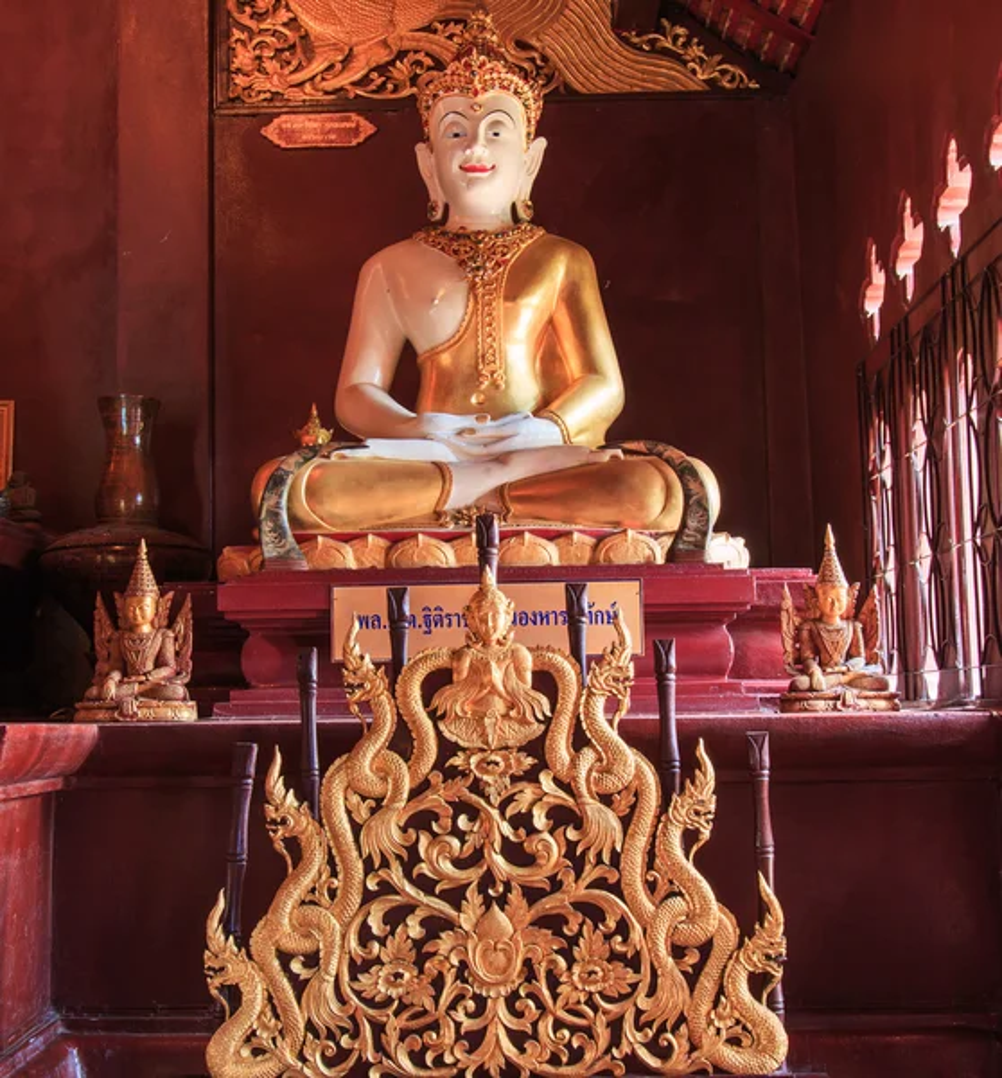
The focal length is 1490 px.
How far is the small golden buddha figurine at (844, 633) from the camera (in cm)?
304.3
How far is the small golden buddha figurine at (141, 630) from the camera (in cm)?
314.6
